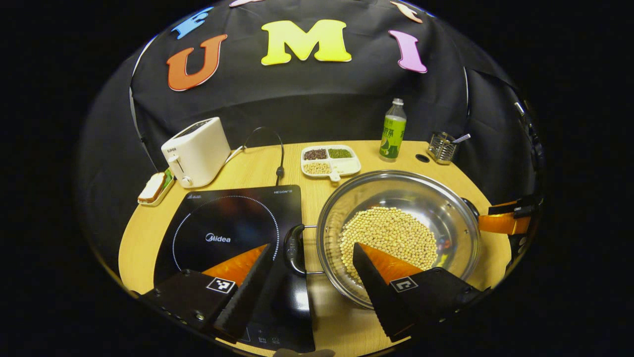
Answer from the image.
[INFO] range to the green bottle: 34.6 cm
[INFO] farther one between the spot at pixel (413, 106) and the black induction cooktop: the spot at pixel (413, 106)
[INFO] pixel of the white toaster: (196, 151)
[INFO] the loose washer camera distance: no loose washer in view
